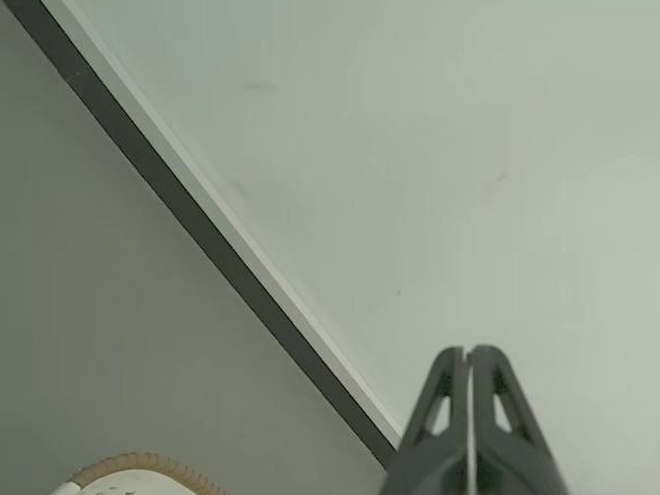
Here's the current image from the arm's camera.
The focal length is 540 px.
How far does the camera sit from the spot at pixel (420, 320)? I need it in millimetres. 690
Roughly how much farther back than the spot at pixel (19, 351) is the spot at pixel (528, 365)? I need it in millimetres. 138
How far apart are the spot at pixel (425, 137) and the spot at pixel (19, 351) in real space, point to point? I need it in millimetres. 425
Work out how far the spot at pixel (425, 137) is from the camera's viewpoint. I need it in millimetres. 582
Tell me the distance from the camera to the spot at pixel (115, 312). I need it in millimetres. 613
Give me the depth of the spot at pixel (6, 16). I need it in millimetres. 668
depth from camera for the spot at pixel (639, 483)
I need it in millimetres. 688
